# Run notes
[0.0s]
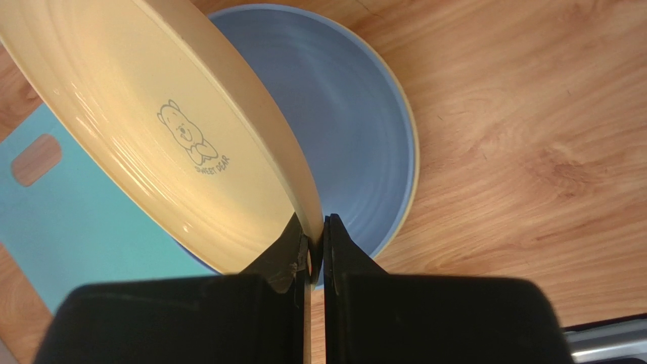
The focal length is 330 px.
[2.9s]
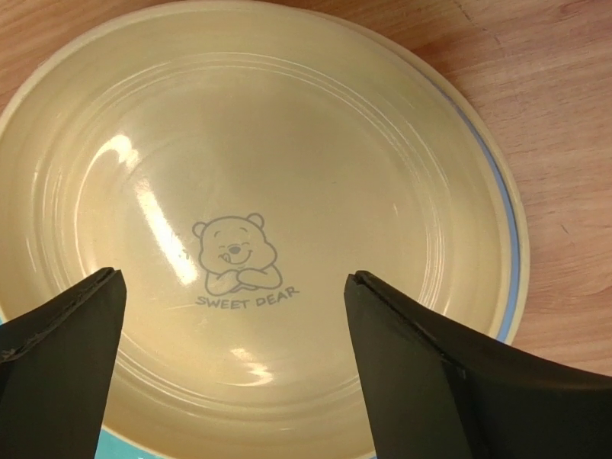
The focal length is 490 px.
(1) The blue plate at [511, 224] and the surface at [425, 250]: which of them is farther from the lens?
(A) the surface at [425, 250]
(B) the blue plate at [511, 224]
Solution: (A) the surface at [425, 250]
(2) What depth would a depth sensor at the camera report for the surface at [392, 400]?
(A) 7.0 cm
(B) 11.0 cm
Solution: (B) 11.0 cm
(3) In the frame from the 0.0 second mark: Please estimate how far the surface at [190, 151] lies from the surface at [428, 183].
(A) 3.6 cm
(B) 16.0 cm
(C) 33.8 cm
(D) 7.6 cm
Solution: (B) 16.0 cm
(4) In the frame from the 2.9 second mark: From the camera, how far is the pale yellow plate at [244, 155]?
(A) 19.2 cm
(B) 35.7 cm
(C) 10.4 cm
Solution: (A) 19.2 cm
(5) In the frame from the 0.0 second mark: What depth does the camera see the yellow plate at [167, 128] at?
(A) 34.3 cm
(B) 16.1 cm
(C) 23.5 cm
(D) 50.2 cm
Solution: (B) 16.1 cm
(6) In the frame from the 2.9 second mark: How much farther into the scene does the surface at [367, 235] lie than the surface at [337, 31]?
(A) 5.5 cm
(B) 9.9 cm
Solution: (A) 5.5 cm
